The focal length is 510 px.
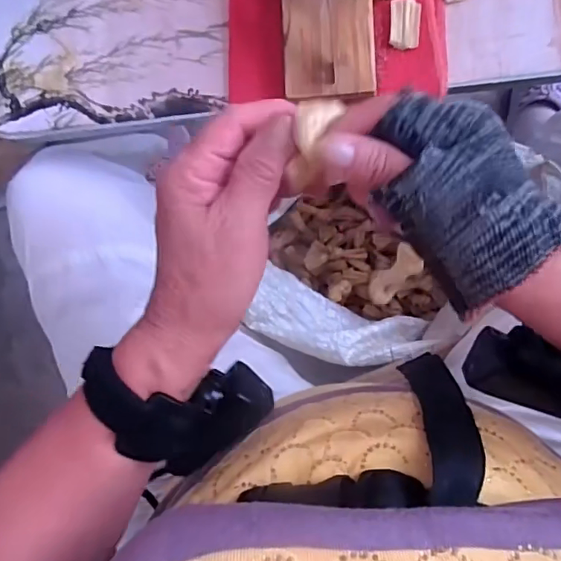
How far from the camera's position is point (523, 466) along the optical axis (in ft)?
0.84

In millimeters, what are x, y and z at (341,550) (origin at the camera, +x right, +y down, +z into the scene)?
(22, 94, 181)

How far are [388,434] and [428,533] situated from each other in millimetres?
75

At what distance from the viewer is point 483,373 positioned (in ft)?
0.91

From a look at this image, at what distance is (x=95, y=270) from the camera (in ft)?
1.32

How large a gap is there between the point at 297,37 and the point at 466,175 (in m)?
0.19

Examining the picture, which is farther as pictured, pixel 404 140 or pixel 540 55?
pixel 540 55

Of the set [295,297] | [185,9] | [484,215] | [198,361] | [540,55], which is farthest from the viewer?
[295,297]

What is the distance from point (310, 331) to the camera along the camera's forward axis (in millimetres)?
466

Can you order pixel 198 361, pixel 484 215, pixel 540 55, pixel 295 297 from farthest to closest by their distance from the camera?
pixel 295 297, pixel 540 55, pixel 198 361, pixel 484 215

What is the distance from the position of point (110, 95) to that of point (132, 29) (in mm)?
52

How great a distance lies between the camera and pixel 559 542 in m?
0.18

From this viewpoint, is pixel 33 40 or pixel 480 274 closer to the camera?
pixel 480 274

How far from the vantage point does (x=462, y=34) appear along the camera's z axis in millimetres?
329

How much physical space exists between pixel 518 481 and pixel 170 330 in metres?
0.18

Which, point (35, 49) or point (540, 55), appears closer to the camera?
point (540, 55)

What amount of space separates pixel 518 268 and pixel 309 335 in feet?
0.89

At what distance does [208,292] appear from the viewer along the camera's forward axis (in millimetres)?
232

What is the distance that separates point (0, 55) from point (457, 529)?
43.8cm

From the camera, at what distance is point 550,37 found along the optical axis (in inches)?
12.63

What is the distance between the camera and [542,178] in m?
0.48

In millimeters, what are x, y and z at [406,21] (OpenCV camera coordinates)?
(85, -173, 330)

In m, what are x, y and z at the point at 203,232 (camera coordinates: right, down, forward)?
(-0.034, -0.022, 0.227)
